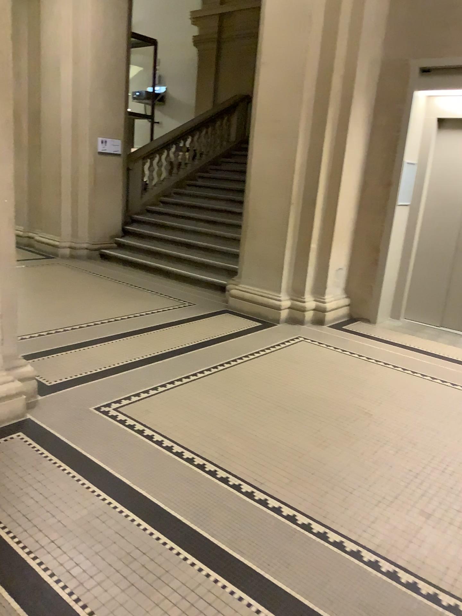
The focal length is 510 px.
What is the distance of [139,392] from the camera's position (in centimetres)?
346

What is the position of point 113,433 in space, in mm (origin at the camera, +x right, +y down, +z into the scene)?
(-661, 746, 2895)

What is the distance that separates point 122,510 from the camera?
7.43 feet

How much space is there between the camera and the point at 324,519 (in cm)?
232

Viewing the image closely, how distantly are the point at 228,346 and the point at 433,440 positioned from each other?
1891 mm

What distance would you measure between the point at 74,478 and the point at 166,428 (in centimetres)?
68

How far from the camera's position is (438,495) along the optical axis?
2.58 metres

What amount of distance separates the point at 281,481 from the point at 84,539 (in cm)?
99

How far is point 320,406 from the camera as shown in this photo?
3461 mm

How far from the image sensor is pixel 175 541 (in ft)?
6.90

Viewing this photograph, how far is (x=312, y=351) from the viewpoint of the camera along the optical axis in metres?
4.53

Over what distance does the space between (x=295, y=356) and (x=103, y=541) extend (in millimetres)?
2596

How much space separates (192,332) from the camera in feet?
15.6

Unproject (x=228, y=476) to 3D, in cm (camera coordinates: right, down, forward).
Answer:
(-1, 88, 259)

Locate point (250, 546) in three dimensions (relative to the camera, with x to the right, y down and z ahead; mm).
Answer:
(83, 1012, 2115)

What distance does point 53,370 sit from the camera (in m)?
3.63

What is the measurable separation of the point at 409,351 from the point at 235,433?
2389 mm

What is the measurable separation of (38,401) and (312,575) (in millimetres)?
1942
